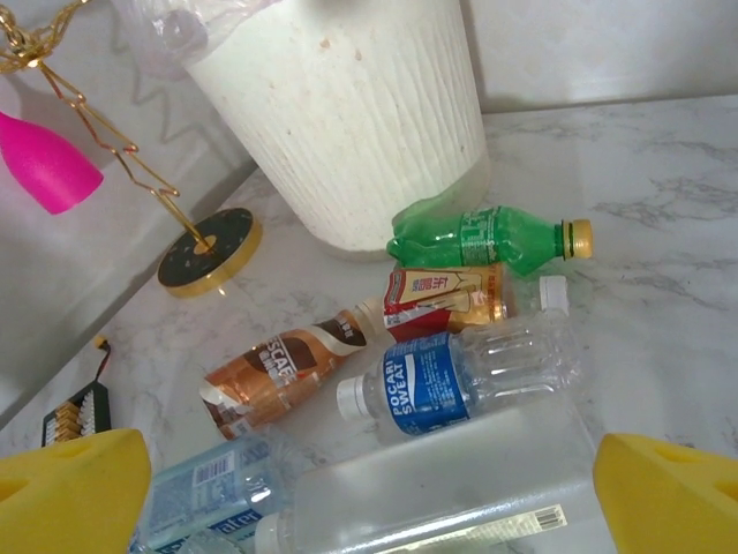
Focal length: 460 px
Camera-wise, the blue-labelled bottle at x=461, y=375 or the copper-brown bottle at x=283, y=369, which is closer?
blue-labelled bottle
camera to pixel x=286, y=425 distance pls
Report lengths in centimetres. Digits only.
38.0
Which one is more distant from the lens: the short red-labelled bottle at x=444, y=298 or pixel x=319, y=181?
pixel x=319, y=181
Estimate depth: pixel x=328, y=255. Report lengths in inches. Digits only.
20.4
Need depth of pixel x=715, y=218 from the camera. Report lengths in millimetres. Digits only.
345
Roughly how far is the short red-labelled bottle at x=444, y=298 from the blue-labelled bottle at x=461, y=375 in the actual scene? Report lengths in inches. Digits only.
2.7
